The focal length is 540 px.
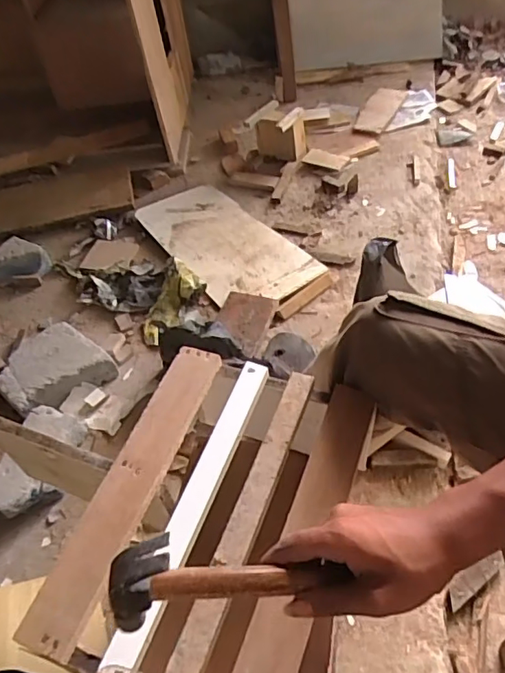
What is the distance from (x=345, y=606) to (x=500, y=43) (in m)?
2.197

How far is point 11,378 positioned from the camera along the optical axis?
1134 millimetres

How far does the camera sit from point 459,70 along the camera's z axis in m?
1.896

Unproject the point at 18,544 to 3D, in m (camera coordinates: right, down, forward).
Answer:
(-0.404, 0.360, 0.963)

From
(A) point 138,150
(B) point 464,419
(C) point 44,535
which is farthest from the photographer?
(A) point 138,150

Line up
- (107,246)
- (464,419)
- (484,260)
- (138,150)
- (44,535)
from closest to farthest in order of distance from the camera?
(464,419), (44,535), (484,260), (107,246), (138,150)

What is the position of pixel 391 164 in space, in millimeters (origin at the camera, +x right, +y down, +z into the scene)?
(413, -512, 1567)

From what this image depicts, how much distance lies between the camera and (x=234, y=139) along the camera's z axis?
177.4 cm

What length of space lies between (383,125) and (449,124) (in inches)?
8.91

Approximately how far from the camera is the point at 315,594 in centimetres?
39.4

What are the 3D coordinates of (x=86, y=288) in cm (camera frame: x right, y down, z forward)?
(-41.6, -12.3, 135.7)

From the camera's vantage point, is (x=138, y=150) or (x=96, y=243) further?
(x=138, y=150)

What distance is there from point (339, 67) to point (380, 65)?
15.2 cm

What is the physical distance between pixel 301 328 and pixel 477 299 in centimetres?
42.6

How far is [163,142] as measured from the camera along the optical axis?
5.518ft

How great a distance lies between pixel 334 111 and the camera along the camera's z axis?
1.760 m

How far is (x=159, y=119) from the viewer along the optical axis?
1.773 metres

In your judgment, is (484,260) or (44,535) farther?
(484,260)

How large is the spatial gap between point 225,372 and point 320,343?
19.92 inches

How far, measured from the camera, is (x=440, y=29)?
6.409 ft

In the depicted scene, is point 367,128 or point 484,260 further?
point 367,128

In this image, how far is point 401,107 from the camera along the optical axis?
1731 millimetres

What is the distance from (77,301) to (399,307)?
0.970m
